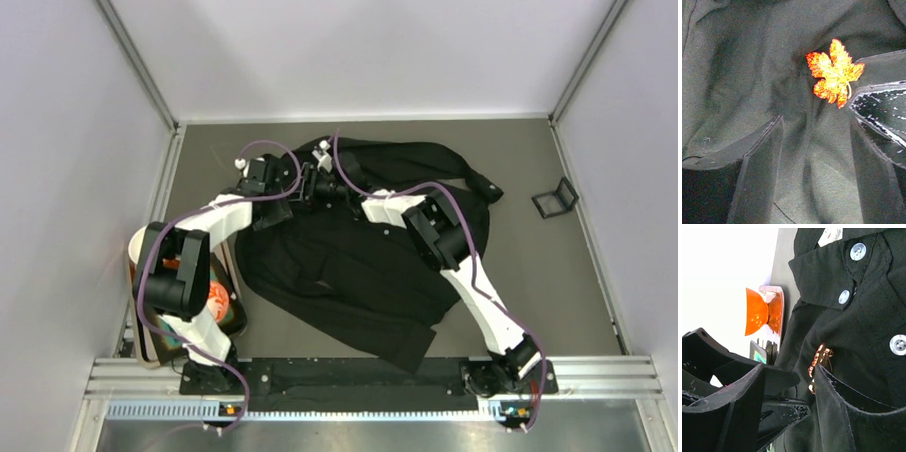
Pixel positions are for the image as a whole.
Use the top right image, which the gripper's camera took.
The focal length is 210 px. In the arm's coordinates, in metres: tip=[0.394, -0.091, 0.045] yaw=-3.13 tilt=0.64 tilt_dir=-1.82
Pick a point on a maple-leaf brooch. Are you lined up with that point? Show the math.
Maple-leaf brooch: at (834, 72)
Going straight down, the gripper lands at: (811, 112)
Error right in the image: about 0.014 m
Error up in the image: about 0.034 m
Image right, in the arm's axes = (cos(yaw), sin(yaw)) = (cos(-3.13), sin(-3.13)) = (-1.000, -0.012)
Image up, in the arm's axes = (-sin(yaw), cos(yaw)) = (0.012, -1.000)
Move = error right * image right + error up * image up = 0.014 * (-1.000, -0.012) + 0.034 * (0.012, -1.000) = (-0.014, -0.034) m
Goal = tip + move = (0.394, -0.091) + (-0.014, -0.034) = (0.380, -0.125) m
Length of the move = sqrt((-0.014)^2 + (-0.034)^2) = 0.037 m
Lined up (within 0.02 m)? 0.037 >= 0.02, so no
